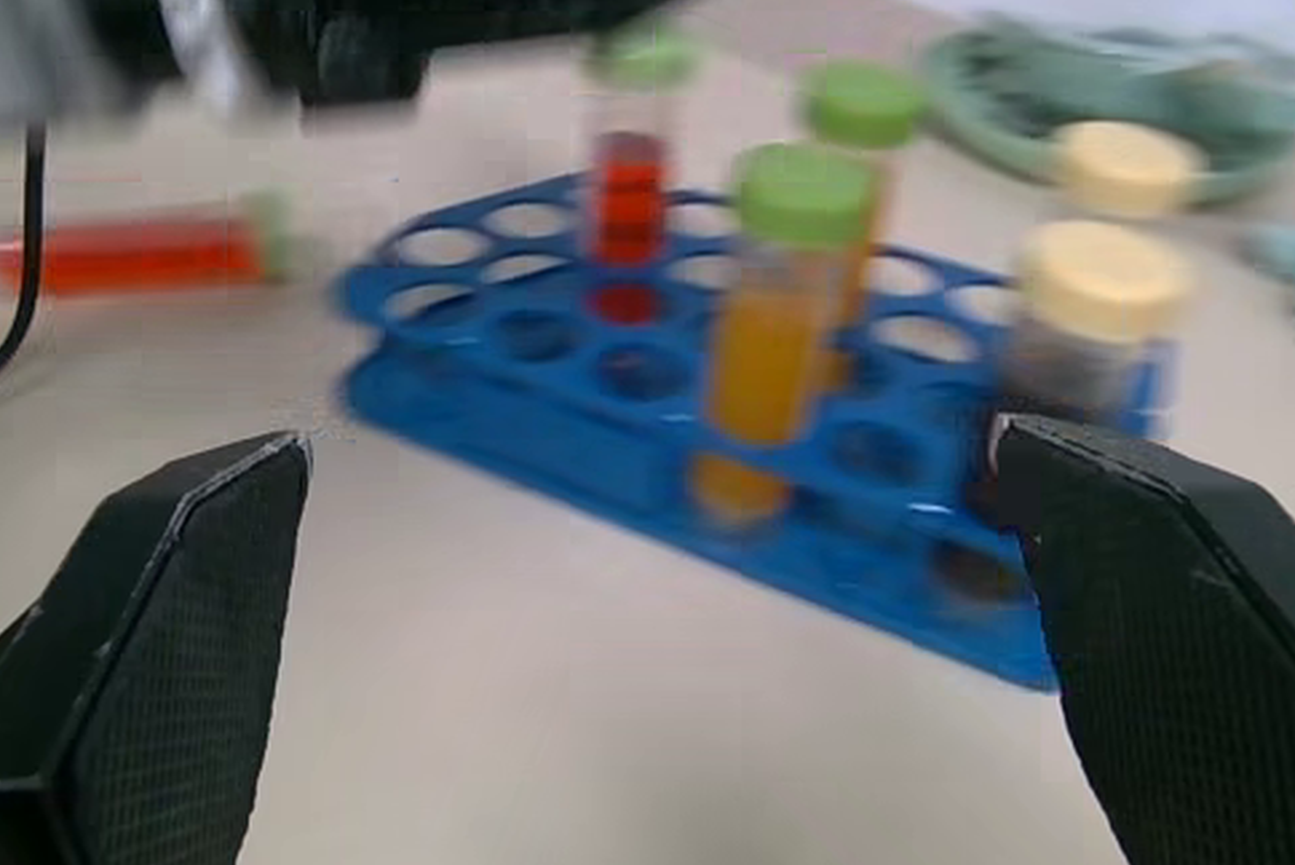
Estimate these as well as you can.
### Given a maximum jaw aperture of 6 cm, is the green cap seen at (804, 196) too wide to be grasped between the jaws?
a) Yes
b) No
b

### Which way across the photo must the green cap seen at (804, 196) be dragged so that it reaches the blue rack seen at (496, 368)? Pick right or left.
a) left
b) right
a

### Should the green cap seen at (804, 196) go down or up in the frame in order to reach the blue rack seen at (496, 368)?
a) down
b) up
a

